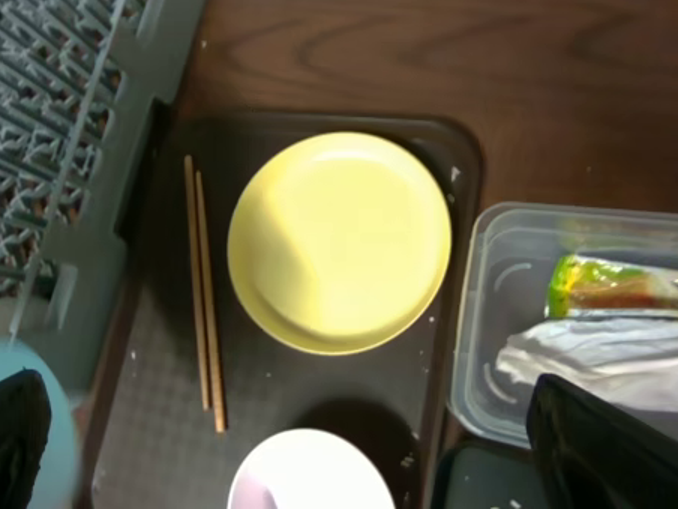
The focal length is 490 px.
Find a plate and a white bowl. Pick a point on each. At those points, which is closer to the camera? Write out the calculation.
Plate: pixel (338, 245), depth ≈ 41.4 cm
White bowl: pixel (305, 470), depth ≈ 36.4 cm
Comparison: 36.4 < 41.4
Closer to the camera: white bowl
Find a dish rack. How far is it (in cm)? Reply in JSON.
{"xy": [8, 65], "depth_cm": 57.9}
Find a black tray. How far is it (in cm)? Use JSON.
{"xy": [368, 395], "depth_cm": 37.8}
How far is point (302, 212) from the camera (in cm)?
43.3
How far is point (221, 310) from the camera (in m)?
0.438
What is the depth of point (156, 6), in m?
0.479
